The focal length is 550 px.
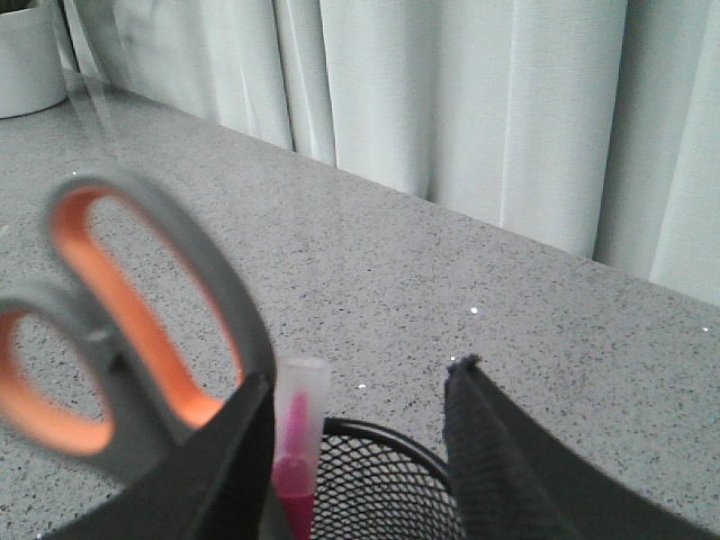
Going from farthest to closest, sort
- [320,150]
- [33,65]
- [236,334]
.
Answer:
[33,65] > [320,150] > [236,334]

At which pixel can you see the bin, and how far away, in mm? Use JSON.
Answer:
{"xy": [377, 485], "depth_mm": 164}

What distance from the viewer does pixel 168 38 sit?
665 mm

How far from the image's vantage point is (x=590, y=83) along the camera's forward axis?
1.137ft

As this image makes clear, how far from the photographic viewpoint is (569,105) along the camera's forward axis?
1.170 feet

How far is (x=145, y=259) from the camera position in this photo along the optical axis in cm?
43.6

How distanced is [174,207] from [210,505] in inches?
2.54

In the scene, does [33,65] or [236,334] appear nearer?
[236,334]

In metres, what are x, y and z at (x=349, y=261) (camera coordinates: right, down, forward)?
(-0.012, 0.003, 0.417)

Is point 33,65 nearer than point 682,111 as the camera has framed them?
No

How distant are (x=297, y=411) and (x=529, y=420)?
5.5cm

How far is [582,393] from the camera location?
292 millimetres

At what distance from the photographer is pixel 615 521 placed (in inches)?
2.43

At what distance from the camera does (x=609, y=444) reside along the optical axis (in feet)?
0.866

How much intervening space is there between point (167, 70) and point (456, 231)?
0.464m

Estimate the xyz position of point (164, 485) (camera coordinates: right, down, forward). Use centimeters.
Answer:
(-2.6, 3.0, 7.3)

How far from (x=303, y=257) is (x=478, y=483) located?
34.4 centimetres

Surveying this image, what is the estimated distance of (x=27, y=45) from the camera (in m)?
0.676
